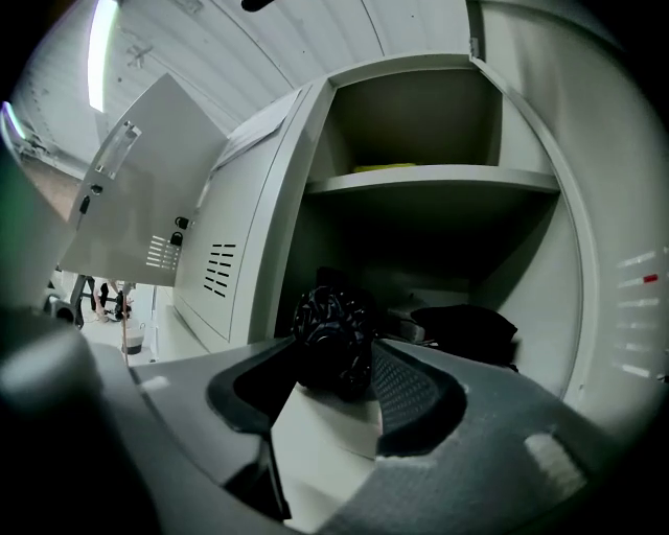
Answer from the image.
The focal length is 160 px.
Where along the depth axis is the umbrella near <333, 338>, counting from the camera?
approximately 101 millimetres
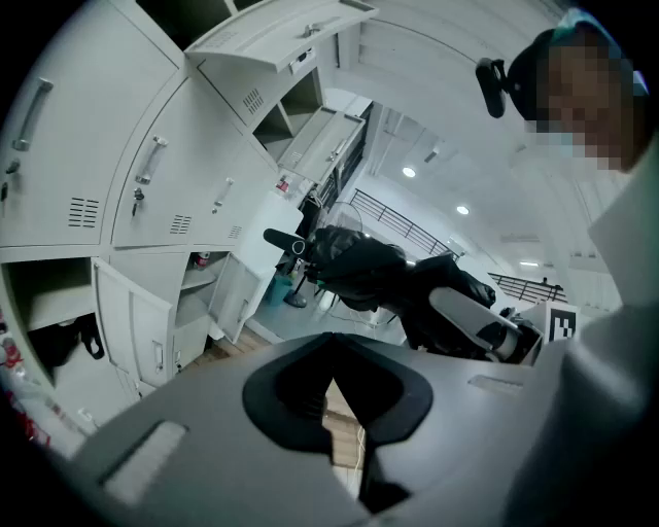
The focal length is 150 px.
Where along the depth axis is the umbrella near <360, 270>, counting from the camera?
approximately 143 millimetres
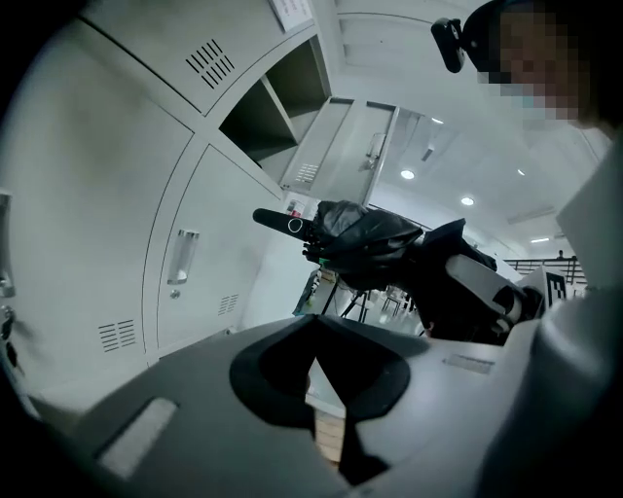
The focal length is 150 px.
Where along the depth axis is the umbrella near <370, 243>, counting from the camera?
approximately 117 millimetres
